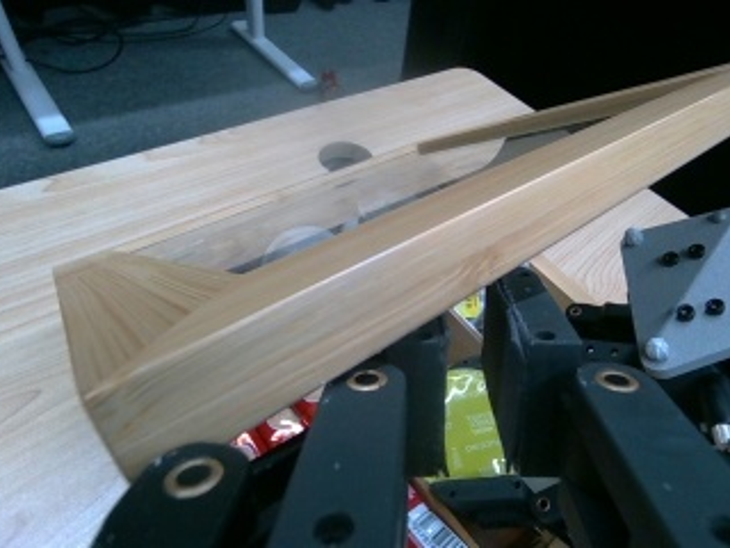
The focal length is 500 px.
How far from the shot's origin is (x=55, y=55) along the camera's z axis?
5.615ft

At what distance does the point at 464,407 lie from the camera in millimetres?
217

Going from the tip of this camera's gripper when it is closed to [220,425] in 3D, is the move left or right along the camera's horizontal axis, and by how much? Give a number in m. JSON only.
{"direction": "left", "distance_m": 0.040}

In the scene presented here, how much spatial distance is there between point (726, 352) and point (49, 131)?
5.276 feet

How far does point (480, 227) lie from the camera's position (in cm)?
8.5

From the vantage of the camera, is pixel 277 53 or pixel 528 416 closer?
pixel 528 416

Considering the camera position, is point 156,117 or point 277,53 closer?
point 156,117

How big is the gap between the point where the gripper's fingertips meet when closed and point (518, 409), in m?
0.037

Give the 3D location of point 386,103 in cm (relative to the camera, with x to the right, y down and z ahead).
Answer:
(2.4, -18.0, 52.5)

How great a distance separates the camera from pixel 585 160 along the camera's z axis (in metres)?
0.097

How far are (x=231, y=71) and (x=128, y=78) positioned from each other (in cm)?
32.3

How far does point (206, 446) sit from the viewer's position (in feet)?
0.206

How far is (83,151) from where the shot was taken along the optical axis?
4.648 ft

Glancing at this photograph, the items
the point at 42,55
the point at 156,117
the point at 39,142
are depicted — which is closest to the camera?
the point at 39,142

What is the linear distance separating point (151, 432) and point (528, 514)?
159 millimetres

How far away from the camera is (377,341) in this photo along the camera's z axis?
0.257ft

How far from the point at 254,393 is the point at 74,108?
1759 millimetres

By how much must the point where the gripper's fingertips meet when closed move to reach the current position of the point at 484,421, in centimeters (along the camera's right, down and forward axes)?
(3.2, 5.7, 10.0)

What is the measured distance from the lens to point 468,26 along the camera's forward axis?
122.5 centimetres

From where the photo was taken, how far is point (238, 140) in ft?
1.484

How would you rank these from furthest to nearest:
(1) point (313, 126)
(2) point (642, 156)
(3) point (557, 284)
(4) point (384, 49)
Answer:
1. (4) point (384, 49)
2. (1) point (313, 126)
3. (3) point (557, 284)
4. (2) point (642, 156)

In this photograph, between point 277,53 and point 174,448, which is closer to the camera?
point 174,448

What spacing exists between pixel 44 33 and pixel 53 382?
196.1 centimetres

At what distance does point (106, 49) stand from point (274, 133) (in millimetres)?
1662

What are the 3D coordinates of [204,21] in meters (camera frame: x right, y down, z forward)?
(-0.622, -0.985, 1.993)

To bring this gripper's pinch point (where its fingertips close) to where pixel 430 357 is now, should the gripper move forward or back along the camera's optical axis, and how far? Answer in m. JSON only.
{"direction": "back", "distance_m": 0.031}

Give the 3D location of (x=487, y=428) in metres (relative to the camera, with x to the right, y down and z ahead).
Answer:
(0.053, 0.067, 0.210)
